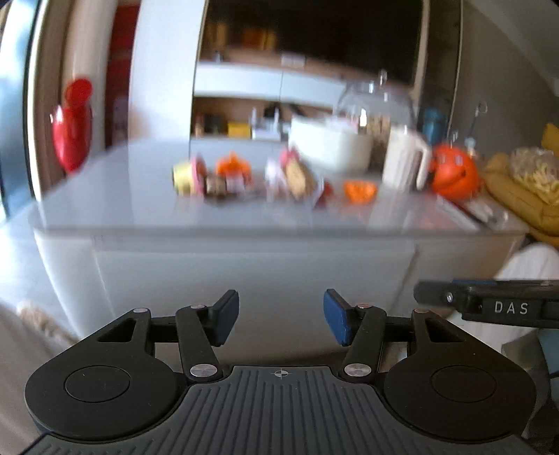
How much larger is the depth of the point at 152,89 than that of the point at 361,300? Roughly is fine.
95 cm
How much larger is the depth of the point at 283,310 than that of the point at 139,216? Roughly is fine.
6 cm
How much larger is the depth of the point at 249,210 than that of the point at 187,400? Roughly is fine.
29 cm
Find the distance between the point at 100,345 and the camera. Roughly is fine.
6 cm
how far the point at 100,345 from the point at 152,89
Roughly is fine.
174 cm
